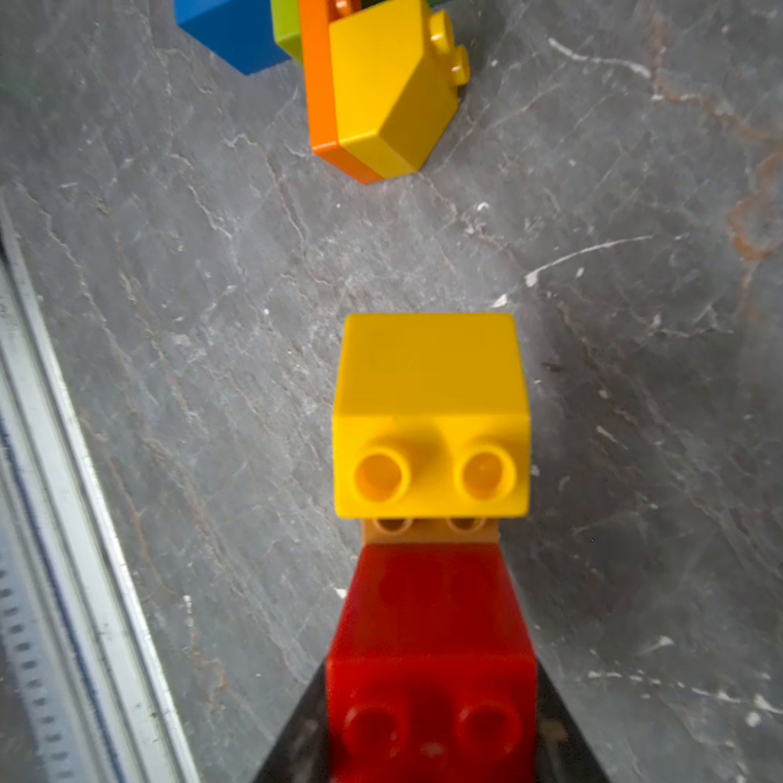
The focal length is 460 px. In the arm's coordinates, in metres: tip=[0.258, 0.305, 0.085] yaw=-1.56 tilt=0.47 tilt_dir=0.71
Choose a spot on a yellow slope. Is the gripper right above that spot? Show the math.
Yellow slope: pixel (431, 398)
Where the gripper would land: (441, 675)
Error right in the picture ≈ 0.000 m
Error up in the picture ≈ 0.054 m
Picture right, in the arm's axes = (cos(yaw), sin(yaw)) = (cos(-1.56), sin(-1.56)) = (0.011, -1.000)
Picture up, in the arm's axes = (-sin(yaw), cos(yaw)) = (1.000, 0.011)
Move = error right × picture right + error up × picture up = 0.000 × (0.011, -1.000) + 0.054 × (1.000, 0.011) = (0.054, 0.001) m
New position = tip + move = (0.258, 0.305) + (0.054, 0.001) = (0.312, 0.306) m
Distance to move = √(0.054² + 0.001²) = 0.054 m
Lined up (within 0.02 m)? 0.054 ≥ 0.02, so no
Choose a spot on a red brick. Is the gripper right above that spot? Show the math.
Red brick: pixel (431, 618)
Where the gripper would land: (441, 675)
Error right in the picture ≈ 0.003 m
Error up in the picture ≈ 0.020 m
Picture right, in the arm's axes = (cos(yaw), sin(yaw)) = (cos(-1.56), sin(-1.56)) = (0.011, -1.000)
Picture up, in the arm's axes = (-sin(yaw), cos(yaw)) = (1.000, 0.011)
Move = error right × picture right + error up × picture up = 0.003 × (0.011, -1.000) + 0.020 × (1.000, 0.011) = (0.020, -0.003) m
New position = tip + move = (0.258, 0.305) + (0.020, -0.003) = (0.278, 0.302) m
Distance to move = √(0.020² + (-0.003)²) = 0.02022 m
Lined up (within 0.02 m)? 0.02022 ≥ 0.02, so no
